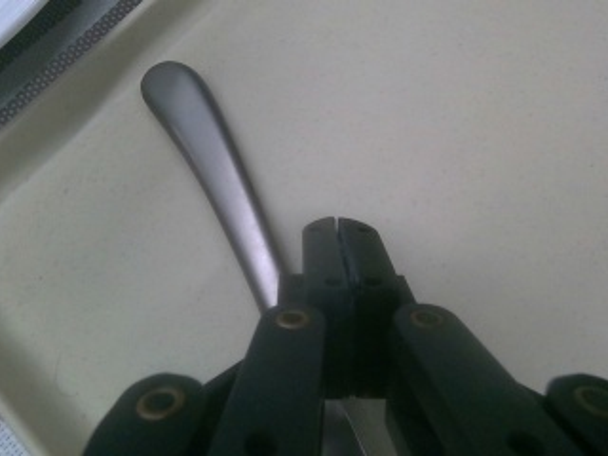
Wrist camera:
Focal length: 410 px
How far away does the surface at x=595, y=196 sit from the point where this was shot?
I'd estimate 11.9 centimetres.
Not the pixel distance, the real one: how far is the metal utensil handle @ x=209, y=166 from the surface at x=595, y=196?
Just about 11.2 centimetres.
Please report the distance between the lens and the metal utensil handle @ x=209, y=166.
That's 12.1 centimetres.
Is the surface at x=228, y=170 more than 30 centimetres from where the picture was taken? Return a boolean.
false
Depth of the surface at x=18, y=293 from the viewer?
The depth is 11.6 centimetres.
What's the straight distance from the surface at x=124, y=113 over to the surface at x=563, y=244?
Just about 13.6 centimetres.
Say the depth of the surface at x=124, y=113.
The surface at x=124, y=113 sits about 12.9 centimetres away.
